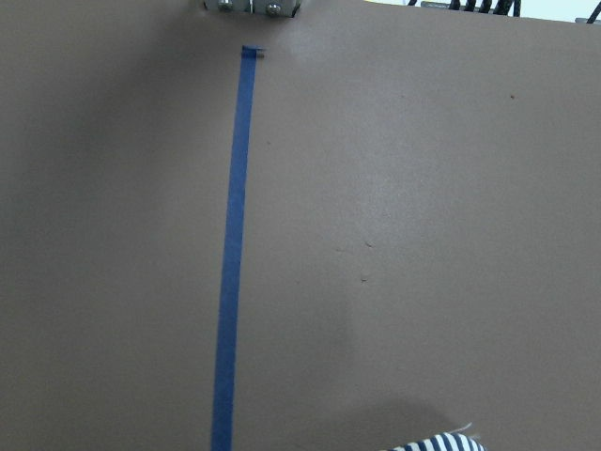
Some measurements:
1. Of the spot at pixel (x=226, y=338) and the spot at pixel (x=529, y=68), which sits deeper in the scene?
Looking at the spot at pixel (x=226, y=338) and the spot at pixel (x=529, y=68), the one further back is the spot at pixel (x=529, y=68).
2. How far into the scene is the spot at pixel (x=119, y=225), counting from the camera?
From the viewpoint of this photo, the spot at pixel (x=119, y=225) is 9.6 inches away.
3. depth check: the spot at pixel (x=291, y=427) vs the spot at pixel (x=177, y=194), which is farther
Seen from the camera, of the spot at pixel (x=291, y=427) and the spot at pixel (x=177, y=194) the further one is the spot at pixel (x=177, y=194).
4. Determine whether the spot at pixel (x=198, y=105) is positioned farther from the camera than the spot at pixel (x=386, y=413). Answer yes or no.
Yes.
